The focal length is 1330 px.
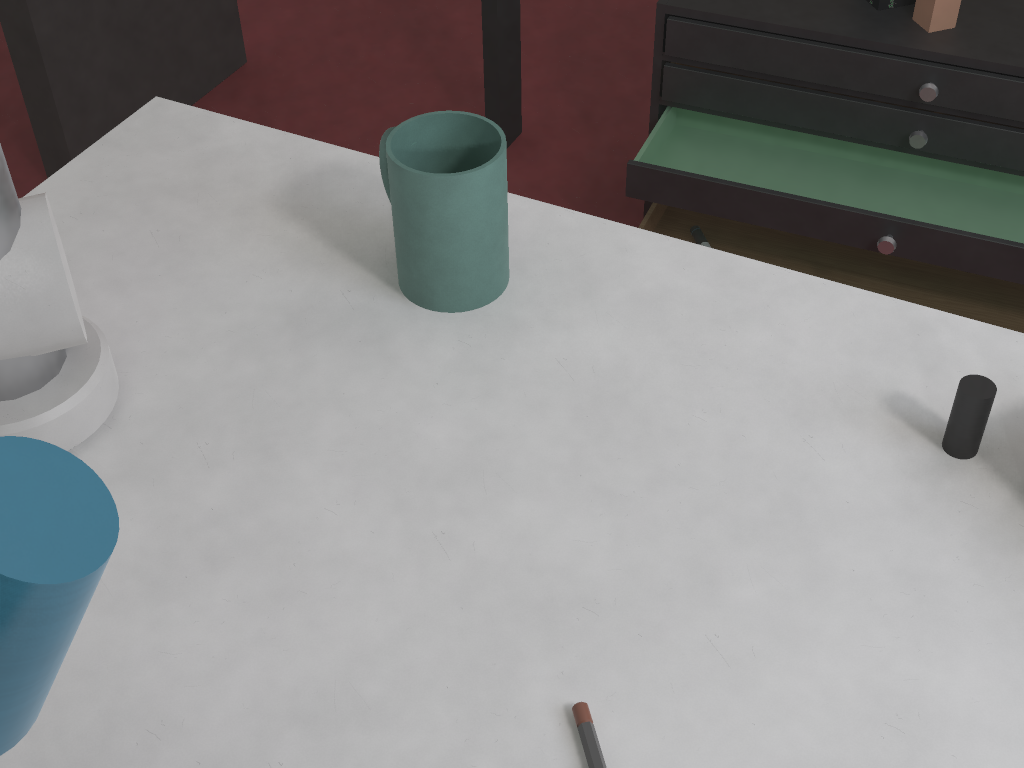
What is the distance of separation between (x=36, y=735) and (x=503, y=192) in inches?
16.45

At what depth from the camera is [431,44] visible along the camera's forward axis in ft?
9.446

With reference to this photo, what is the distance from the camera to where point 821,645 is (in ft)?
2.221

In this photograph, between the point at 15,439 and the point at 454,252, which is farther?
the point at 454,252

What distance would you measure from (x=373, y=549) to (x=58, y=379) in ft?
0.720

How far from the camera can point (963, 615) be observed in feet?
2.261

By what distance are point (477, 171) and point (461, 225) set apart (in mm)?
39

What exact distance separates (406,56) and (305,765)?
2384mm

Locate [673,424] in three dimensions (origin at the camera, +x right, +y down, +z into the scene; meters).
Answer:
(0.097, 0.024, 0.796)

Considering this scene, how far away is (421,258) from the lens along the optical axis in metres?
0.852

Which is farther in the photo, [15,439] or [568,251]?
[568,251]

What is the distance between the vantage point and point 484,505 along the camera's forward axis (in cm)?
75.1

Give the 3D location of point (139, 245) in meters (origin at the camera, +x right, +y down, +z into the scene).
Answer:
(-0.263, -0.098, 0.937)

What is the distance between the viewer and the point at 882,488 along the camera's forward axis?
0.756m

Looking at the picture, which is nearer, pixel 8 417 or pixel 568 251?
pixel 8 417

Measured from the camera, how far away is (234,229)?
0.949 metres

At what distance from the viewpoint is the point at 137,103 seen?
8.363 ft
